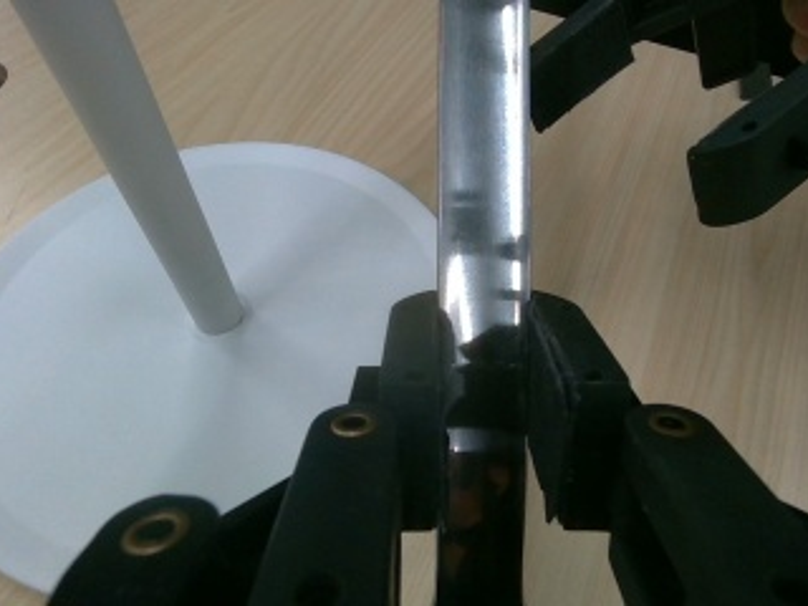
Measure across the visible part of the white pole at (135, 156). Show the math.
Real span ≈ 1.8 cm
Edge pixels: (111, 171), (170, 137)
Span in the image = √((170 - 111)² + (171 - 137)²) = 68 px
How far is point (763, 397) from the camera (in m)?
0.225
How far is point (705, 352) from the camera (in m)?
0.236
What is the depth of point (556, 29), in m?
0.172
